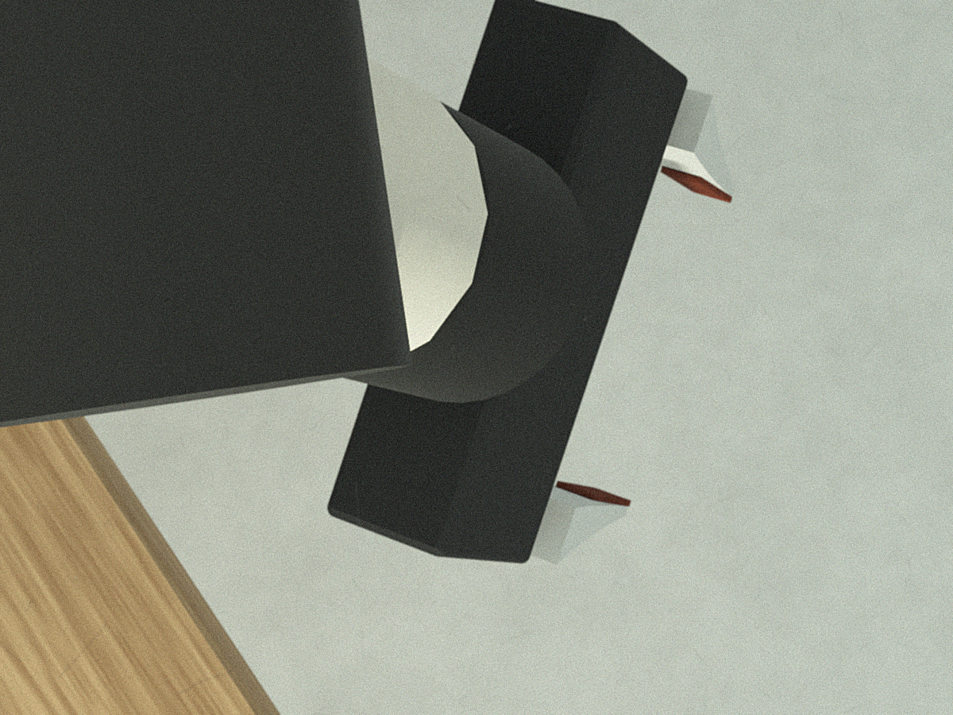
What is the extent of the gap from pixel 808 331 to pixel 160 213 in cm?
122.4

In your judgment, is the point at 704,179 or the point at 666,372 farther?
the point at 666,372

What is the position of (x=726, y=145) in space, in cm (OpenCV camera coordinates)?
(16.8, -14.3, 148.8)

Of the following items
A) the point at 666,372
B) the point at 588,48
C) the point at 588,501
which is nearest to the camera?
the point at 588,48

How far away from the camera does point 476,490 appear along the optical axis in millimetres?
442

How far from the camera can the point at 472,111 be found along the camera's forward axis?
446 millimetres

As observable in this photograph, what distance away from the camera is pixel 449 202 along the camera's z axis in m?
0.365

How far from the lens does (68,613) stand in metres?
0.650

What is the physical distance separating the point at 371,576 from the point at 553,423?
1.028 meters

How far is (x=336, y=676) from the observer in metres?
1.483

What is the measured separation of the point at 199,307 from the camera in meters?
0.292

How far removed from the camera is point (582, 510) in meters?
0.497

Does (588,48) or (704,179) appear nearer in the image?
(588,48)

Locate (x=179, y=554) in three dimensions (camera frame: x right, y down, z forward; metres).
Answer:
(-0.200, 0.133, 1.484)

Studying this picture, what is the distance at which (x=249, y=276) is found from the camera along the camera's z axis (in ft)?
0.968

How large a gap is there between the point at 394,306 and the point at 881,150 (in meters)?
1.209

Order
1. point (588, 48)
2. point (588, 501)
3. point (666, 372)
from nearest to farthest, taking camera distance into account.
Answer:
point (588, 48) < point (588, 501) < point (666, 372)

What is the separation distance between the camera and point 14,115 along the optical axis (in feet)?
0.959

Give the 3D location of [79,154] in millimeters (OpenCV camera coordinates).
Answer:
(-52, -27, 291)

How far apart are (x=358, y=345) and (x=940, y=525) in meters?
1.228

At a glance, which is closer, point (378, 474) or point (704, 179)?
point (378, 474)

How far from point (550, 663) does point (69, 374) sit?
3.982 ft

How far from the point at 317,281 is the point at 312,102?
0.083 ft
